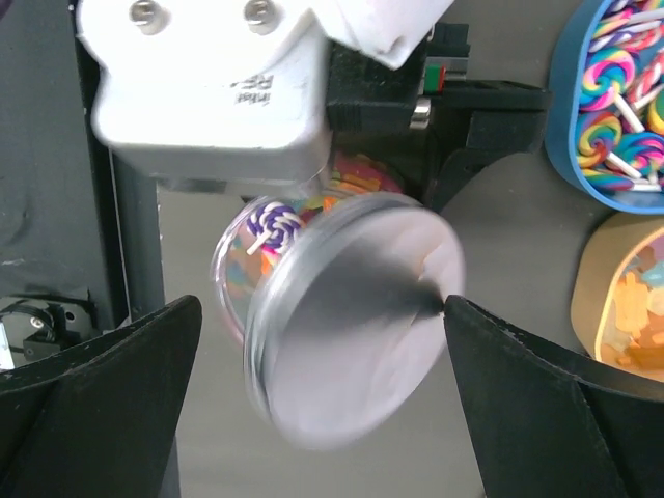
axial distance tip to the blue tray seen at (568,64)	0.089m
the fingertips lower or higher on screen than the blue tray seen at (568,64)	lower
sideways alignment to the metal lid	0.008m to the right
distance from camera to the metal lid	0.136m
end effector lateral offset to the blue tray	0.104m to the right
